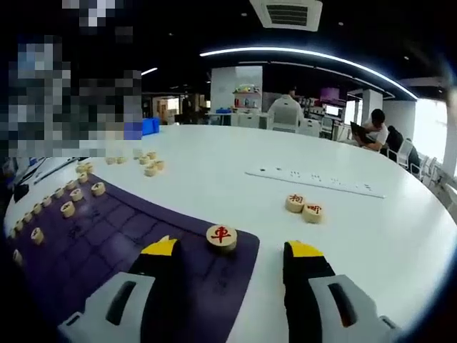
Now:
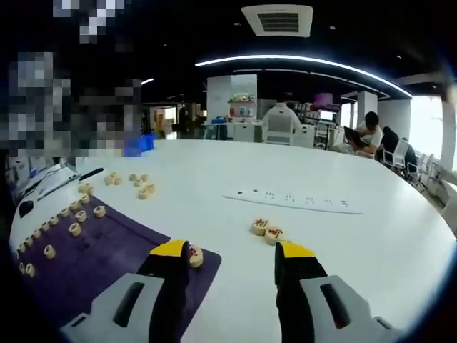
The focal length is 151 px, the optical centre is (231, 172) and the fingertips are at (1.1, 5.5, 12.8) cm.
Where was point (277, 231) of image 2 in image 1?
[316, 207]
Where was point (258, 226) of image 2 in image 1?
[294, 201]
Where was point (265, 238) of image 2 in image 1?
[303, 215]
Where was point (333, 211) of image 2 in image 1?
[359, 193]
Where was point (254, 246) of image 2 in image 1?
[294, 224]
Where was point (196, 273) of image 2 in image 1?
[226, 257]
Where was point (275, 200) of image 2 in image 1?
[302, 179]
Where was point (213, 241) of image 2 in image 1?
[245, 220]
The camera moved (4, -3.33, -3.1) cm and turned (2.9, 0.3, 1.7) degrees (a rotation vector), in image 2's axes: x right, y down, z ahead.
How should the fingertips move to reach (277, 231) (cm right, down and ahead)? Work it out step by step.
Same point in image 1: (316, 207)
Lens distortion: too large to triangulate
Depth by eye ≈ 18.7 cm
Right of the camera ≈ 6.3 cm
Down from the camera ≈ 8.0 cm
From the fingertips = (right, down, depth) - fingertips = (6.3, 8.0, 18.7) - (1.1, 5.5, 12.8) = (5.2, 2.5, 5.9) cm
Would closing now pinch that exact spot? no
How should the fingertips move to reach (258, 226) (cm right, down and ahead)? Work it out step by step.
Same point in image 1: (294, 201)
Lens distortion: too large to triangulate
Depth by eye ≈ 20.0 cm
Right of the camera ≈ 3.7 cm
Down from the camera ≈ 7.5 cm
From the fingertips = (right, down, depth) - fingertips = (3.7, 7.5, 20.0) - (1.1, 5.5, 12.8) = (2.6, 2.0, 7.2) cm
Would closing now pinch that exact spot? no
